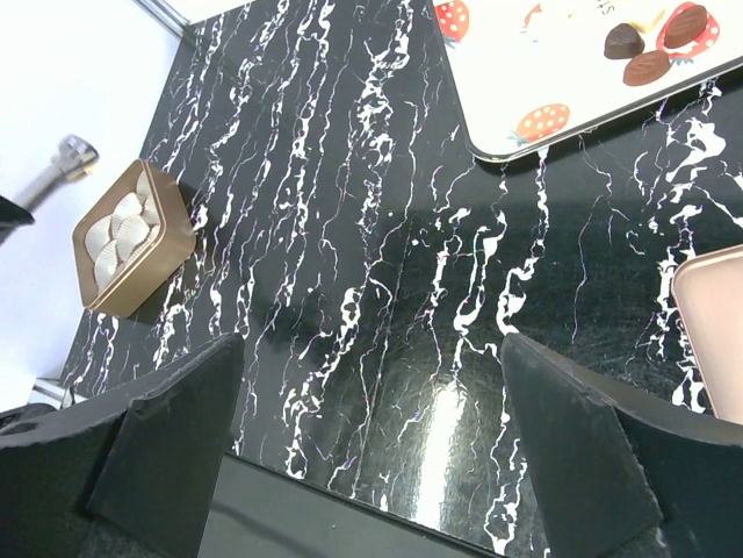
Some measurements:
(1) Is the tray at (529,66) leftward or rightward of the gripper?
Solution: Right!
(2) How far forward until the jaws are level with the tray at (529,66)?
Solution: I'd say 386 mm.
